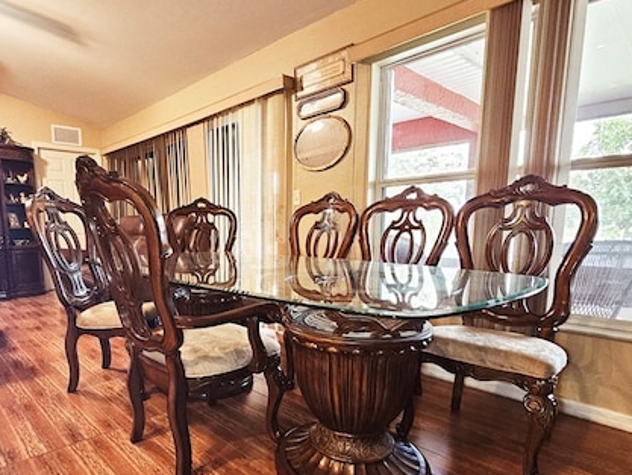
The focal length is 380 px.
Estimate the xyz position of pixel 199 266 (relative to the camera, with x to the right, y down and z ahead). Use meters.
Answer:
(-0.64, 0.16, 1.93)

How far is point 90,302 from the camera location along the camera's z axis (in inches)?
71.9

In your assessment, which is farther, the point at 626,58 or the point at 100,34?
the point at 100,34

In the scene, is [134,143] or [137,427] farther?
[134,143]

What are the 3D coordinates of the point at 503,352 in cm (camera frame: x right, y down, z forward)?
(63, 41, 139)

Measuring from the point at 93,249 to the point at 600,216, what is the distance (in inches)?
93.0

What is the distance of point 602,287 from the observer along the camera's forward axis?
2043 mm

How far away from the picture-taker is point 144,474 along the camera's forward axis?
1.21 metres

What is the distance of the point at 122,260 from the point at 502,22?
7.04ft

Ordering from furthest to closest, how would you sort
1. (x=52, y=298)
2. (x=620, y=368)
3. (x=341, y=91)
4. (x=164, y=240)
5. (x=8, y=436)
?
1. (x=52, y=298)
2. (x=341, y=91)
3. (x=620, y=368)
4. (x=8, y=436)
5. (x=164, y=240)

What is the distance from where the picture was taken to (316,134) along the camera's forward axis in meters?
3.03

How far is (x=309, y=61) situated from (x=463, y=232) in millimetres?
1846

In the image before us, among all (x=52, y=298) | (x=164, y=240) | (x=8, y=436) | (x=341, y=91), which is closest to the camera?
(x=164, y=240)

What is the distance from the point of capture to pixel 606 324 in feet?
6.39

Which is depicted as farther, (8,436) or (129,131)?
(129,131)

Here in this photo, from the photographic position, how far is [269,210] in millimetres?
3345

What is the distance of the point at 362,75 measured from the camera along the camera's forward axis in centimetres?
278

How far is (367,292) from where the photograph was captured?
126 cm

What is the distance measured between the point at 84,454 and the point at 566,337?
225 cm

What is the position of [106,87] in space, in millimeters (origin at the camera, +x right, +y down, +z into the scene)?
(-2514, -1760, 4350)

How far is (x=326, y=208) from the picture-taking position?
8.02 ft

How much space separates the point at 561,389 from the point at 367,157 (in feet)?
5.66

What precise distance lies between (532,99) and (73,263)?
99.9 inches
